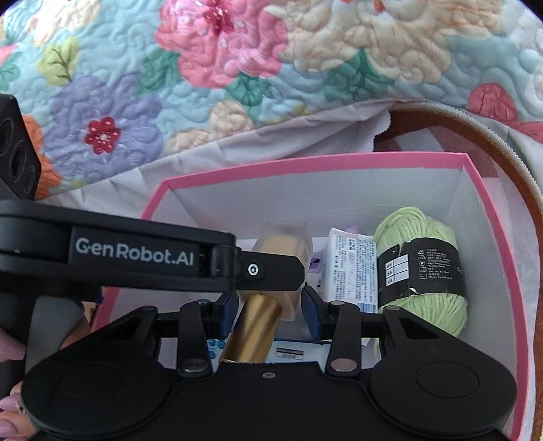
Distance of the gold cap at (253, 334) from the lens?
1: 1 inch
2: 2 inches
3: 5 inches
3
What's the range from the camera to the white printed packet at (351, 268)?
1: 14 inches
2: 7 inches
2
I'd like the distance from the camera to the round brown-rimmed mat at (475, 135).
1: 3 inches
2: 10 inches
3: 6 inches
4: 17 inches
3
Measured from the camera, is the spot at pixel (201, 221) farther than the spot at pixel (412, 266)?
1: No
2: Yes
2
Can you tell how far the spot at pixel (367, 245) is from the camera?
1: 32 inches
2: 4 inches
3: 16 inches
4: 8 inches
4
